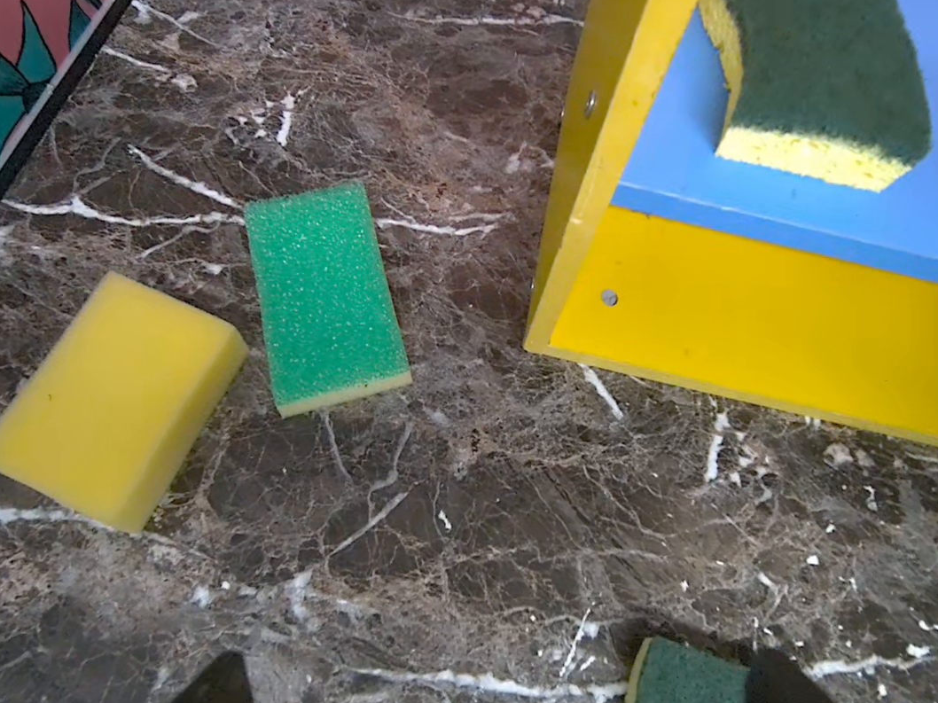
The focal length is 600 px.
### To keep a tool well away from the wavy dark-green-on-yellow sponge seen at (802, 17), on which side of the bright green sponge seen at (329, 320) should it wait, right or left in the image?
left

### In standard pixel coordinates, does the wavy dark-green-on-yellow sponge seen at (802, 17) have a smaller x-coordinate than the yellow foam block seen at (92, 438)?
no

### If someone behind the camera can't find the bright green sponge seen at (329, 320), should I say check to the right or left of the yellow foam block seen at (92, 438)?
right

